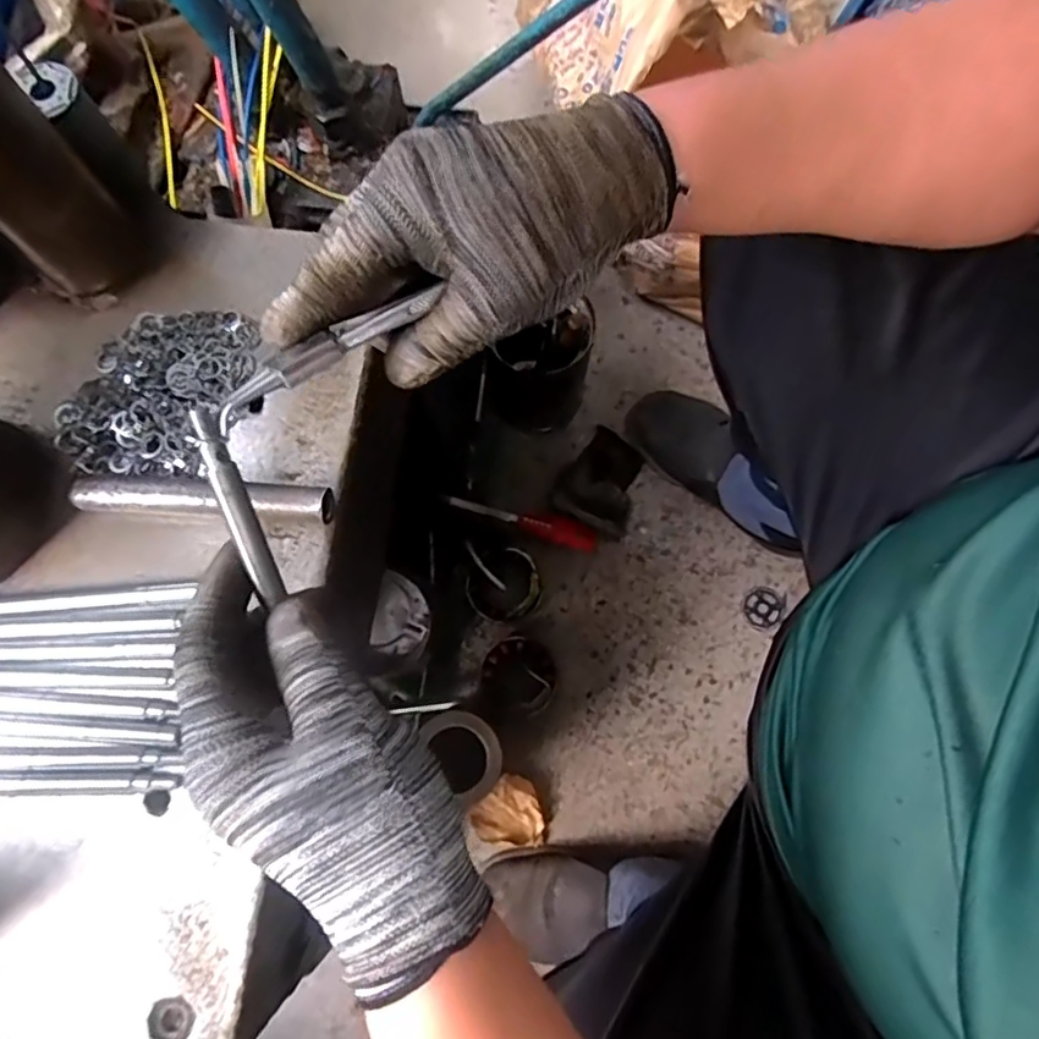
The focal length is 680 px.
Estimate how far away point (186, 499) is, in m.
0.376
